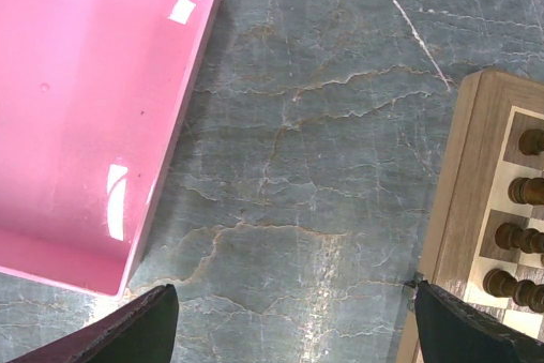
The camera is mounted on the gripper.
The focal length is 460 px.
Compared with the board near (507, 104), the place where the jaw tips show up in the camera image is lower.
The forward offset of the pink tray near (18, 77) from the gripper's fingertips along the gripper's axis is 139 mm.
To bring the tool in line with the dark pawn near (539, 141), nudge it right.
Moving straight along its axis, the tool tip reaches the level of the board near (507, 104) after 159 mm.
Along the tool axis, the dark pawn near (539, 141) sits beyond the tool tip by 144 mm.
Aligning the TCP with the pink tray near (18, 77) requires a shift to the left.
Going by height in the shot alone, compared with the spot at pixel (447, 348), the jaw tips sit higher.
